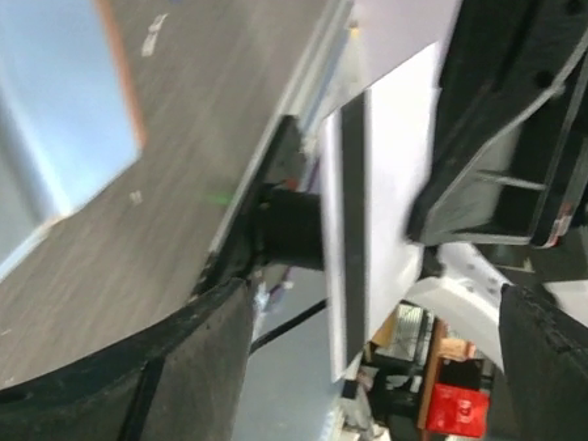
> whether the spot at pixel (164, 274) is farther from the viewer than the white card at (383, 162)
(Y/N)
Y
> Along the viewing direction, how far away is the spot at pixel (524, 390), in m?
Looks like 0.111 m.
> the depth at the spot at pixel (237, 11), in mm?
Somewhere near 406 mm.
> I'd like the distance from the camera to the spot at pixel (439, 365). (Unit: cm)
The depth is 206.8 cm.
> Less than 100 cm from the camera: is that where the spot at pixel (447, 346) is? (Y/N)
N
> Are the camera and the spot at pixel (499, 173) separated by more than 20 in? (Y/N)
N
